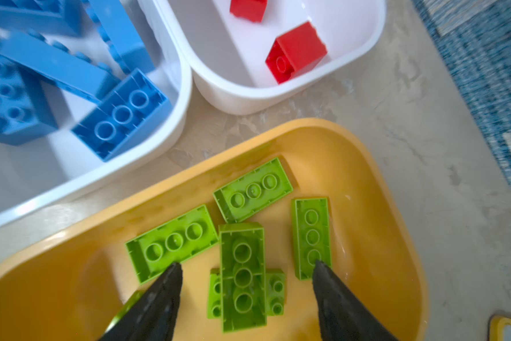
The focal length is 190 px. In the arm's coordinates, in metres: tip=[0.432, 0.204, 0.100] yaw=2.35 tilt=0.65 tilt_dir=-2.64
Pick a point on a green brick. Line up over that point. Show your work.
Green brick: pixel (263, 186)
Going straight down, the gripper lands at: (232, 250)
Error right in the image ≈ 0.029 m
Error up in the image ≈ 0.044 m
Image right, in the arm's axes = (cos(yaw), sin(yaw)) = (cos(2.35), sin(2.35)) = (-0.703, 0.711)
Image up, in the arm's axes = (-sin(yaw), cos(yaw)) = (-0.711, -0.703)
Move = error right × image right + error up × image up = 0.029 × (-0.703, 0.711) + 0.044 × (-0.711, -0.703) = (-0.052, -0.010) m
Target = tip + move = (0.432, 0.204) + (-0.052, -0.010) = (0.380, 0.194) m
Distance to move = √((-0.052)² + (-0.010)²) = 0.053 m
Lined up already (within 0.02 m)? 0.053 ≥ 0.02, so no
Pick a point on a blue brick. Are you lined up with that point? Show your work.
Blue brick: pixel (134, 108)
Going straight down, the gripper lands at: (232, 250)
Error right in the image ≈ -0.074 m
Error up in the image ≈ 0.099 m
Image right, in the arm's axes = (cos(yaw), sin(yaw)) = (cos(2.35), sin(2.35)) = (-0.703, 0.711)
Image up, in the arm's axes = (-sin(yaw), cos(yaw)) = (-0.711, -0.703)
Move = error right × image right + error up × image up = -0.074 × (-0.703, 0.711) + 0.099 × (-0.711, -0.703) = (-0.018, -0.122) m
Target = tip + move = (0.432, 0.204) + (-0.018, -0.122) = (0.414, 0.082) m
Distance to move = √((-0.018)² + (-0.122)²) = 0.123 m
Lined up (within 0.02 m)? 0.123 ≥ 0.02, so no
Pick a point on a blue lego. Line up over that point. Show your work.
Blue lego: pixel (104, 7)
Going straight down, the gripper lands at: (232, 250)
Error right in the image ≈ -0.096 m
Error up in the image ≈ 0.164 m
Image right, in the arm's axes = (cos(yaw), sin(yaw)) = (cos(2.35), sin(2.35)) = (-0.703, 0.711)
Image up, in the arm's axes = (-sin(yaw), cos(yaw)) = (-0.711, -0.703)
Move = error right × image right + error up × image up = -0.096 × (-0.703, 0.711) + 0.164 × (-0.711, -0.703) = (-0.049, -0.184) m
Target = tip + move = (0.432, 0.204) + (-0.049, -0.184) = (0.383, 0.020) m
Distance to move = √((-0.049)² + (-0.184)²) = 0.190 m
Lined up already (within 0.02 m)? 0.190 ≥ 0.02, so no
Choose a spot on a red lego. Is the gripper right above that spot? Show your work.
Red lego: pixel (297, 52)
Going straight down, the gripper lands at: (232, 250)
Error right in the image ≈ 0.053 m
Error up in the image ≈ 0.149 m
Image right, in the arm's axes = (cos(yaw), sin(yaw)) = (cos(2.35), sin(2.35)) = (-0.703, 0.711)
Image up, in the arm's axes = (-sin(yaw), cos(yaw)) = (-0.711, -0.703)
Move = error right × image right + error up × image up = 0.053 × (-0.703, 0.711) + 0.149 × (-0.711, -0.703) = (-0.143, -0.067) m
Target = tip + move = (0.432, 0.204) + (-0.143, -0.067) = (0.289, 0.137) m
Distance to move = √((-0.143)² + (-0.067)²) = 0.158 m
Lined up (within 0.02 m)? 0.158 ≥ 0.02, so no
